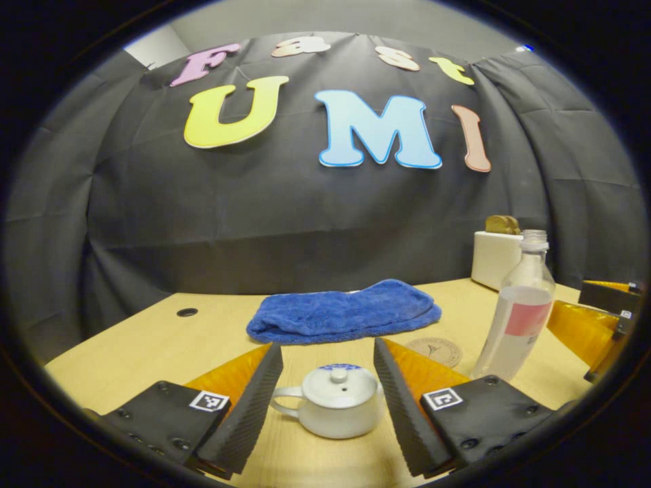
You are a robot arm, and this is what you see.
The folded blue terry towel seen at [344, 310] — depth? Approximately 14.0 in.
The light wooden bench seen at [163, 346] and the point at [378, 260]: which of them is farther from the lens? Looks like the point at [378, 260].
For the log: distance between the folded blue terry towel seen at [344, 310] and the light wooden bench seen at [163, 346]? Close to 14.3 in.
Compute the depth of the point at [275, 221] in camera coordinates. Roughly 22.9 in from the viewpoint.
